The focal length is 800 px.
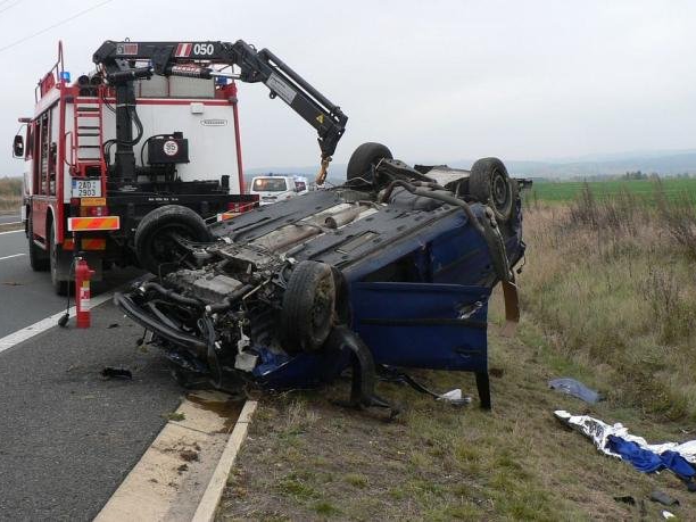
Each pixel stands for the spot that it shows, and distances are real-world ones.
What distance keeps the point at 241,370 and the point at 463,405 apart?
1.91 meters

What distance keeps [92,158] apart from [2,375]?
439cm

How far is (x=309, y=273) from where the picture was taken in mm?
5229

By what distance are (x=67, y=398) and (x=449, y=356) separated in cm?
270

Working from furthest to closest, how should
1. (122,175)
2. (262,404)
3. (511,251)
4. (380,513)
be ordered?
1. (122,175)
2. (511,251)
3. (262,404)
4. (380,513)

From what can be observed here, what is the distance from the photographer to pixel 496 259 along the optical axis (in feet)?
21.5

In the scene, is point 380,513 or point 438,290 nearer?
point 380,513

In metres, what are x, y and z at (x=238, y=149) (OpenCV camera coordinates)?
(-1.50, -1.52, 10.93)

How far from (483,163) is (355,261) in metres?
2.14

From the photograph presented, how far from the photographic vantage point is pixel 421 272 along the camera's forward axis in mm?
6196

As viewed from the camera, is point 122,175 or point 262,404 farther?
point 122,175

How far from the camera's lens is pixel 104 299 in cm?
997

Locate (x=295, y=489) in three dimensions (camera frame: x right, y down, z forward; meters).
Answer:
(-0.27, 1.18, 4.13)

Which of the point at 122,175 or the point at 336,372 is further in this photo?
the point at 122,175

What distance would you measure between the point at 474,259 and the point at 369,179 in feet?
6.00

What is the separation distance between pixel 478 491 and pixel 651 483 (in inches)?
69.8

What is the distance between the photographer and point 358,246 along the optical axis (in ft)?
19.9

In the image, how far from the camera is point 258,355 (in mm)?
5429

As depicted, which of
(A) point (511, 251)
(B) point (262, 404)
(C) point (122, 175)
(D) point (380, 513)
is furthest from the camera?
(C) point (122, 175)

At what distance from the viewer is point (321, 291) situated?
207 inches

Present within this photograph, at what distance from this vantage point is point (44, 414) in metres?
5.12

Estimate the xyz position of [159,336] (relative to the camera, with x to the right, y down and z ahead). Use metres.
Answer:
(-1.35, 0.54, 5.74)

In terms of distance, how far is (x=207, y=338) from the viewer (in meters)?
5.46
